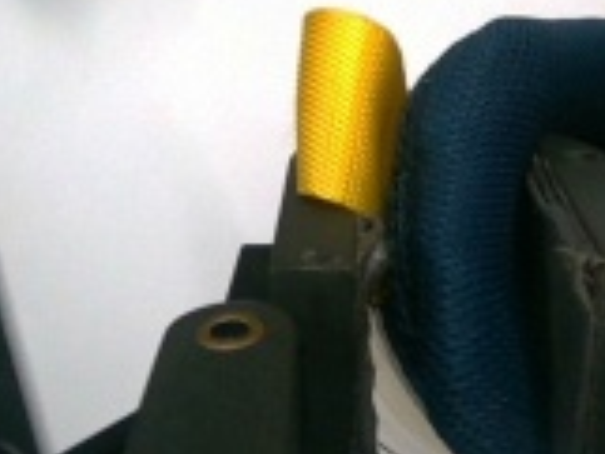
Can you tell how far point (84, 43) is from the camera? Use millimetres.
around 244 mm

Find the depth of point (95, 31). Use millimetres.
around 245 mm

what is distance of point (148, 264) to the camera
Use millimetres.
around 209 mm

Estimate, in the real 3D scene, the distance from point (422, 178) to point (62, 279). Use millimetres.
around 144 mm

